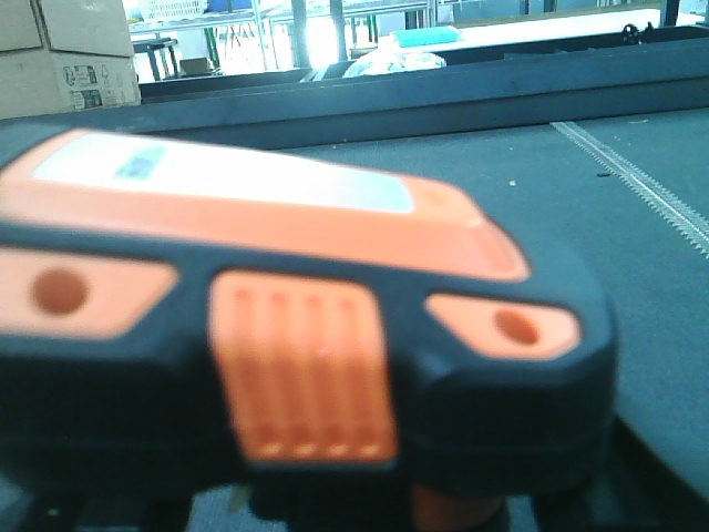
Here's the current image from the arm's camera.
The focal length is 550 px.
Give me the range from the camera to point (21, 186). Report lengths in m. 0.073 m
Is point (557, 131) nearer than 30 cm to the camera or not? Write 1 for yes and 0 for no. 0
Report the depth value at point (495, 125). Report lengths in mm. 747 mm
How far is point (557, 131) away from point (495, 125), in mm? 82 mm
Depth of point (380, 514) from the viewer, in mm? 79 mm
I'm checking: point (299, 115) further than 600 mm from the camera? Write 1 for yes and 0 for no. 1
